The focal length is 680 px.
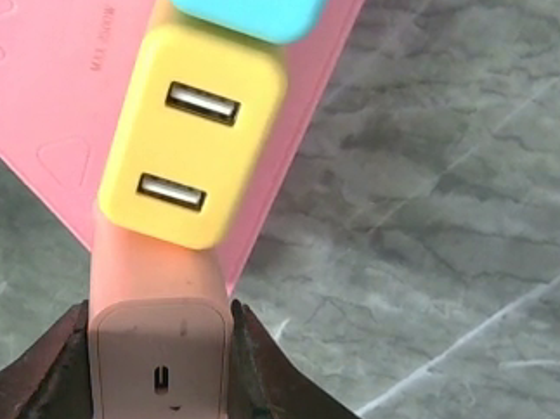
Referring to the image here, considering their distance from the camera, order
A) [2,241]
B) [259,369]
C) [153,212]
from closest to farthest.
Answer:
[259,369] < [153,212] < [2,241]

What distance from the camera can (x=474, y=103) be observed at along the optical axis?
0.180 m

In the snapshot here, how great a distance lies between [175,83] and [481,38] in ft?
0.294

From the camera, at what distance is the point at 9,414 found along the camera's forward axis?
0.082 metres

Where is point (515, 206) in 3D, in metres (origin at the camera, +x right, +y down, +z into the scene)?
(0.060, 0.000, 0.185)

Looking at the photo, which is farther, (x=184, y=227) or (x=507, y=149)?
(x=507, y=149)

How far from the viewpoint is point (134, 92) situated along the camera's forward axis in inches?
4.63

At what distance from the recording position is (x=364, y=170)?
195 millimetres

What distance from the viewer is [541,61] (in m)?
0.172

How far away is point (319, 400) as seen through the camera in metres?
0.096

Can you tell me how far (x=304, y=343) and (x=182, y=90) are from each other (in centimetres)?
12.4

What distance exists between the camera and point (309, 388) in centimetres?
10.2

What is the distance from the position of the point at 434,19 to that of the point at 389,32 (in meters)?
0.011

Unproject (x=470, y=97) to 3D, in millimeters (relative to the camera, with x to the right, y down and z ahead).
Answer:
(47, -28, 180)

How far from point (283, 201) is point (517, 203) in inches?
2.49

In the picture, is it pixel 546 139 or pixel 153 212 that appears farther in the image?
pixel 546 139

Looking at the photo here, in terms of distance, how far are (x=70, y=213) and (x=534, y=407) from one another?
0.465ft

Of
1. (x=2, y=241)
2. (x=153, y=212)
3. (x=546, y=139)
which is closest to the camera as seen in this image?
(x=153, y=212)

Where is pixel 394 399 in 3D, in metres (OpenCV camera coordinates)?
(0.035, 0.059, 0.218)

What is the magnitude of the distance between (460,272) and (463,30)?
0.213 feet

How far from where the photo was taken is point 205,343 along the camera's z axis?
0.406ft

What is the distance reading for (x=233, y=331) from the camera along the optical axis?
12.6 centimetres

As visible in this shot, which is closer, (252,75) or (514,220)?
(252,75)
